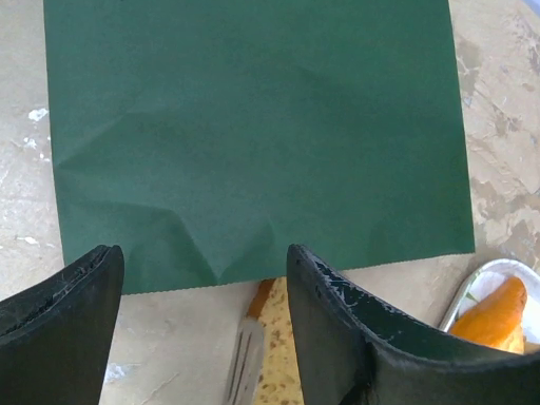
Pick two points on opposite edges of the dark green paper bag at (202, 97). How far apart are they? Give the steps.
Real size ≈ 23.4 cm
Endpoints: (51, 110), (455, 76)
Apparent size = √((455 − 51)² + (110 − 76)²) = 405 px
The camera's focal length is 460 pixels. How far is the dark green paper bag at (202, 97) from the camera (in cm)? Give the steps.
Distance = focal length × real size / apparent size = 460 × 23.4 / 405 = 26.6 cm
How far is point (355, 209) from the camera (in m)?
0.252
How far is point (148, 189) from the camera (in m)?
0.233
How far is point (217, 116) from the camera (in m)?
0.242
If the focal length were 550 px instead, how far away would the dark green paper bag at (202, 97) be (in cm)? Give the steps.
Distance = focal length × real size / apparent size = 550 × 23.4 / 405 = 31.8 cm
